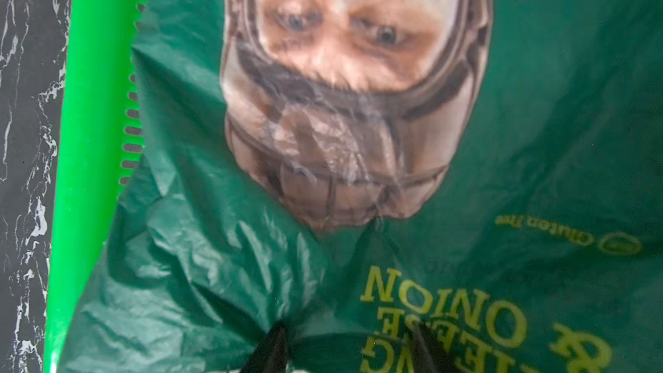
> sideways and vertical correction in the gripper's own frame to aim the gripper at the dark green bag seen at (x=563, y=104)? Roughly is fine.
7 centimeters right / 7 centimeters up.
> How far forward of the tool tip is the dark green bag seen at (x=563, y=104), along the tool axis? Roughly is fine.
3 centimeters.
